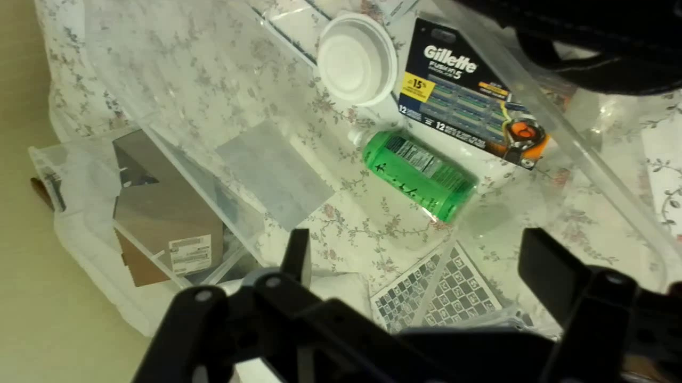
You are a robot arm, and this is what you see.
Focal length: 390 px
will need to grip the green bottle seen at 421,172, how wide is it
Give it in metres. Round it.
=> 0.07
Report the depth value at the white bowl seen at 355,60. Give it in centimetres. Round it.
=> 50
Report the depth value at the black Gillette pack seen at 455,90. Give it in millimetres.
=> 450
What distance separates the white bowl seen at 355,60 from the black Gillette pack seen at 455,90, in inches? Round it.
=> 5
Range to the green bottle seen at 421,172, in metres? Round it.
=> 0.51
